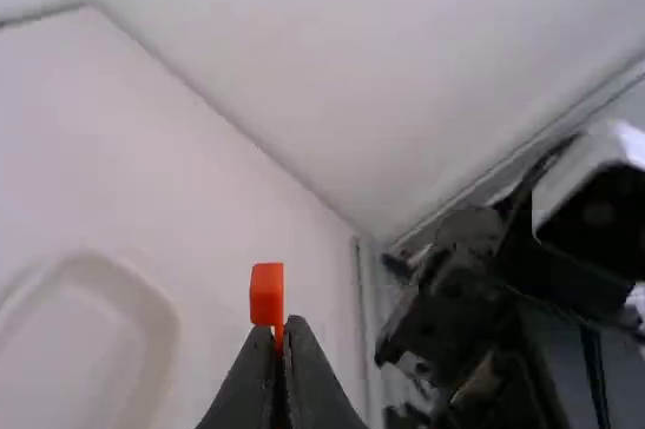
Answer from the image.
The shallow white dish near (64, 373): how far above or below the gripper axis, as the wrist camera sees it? Jog 0.231 m down.
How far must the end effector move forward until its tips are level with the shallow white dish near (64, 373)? Roughly 0.190 m ahead of the tips.
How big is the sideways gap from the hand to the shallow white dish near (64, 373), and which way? It comes to 0.172 m to the left.
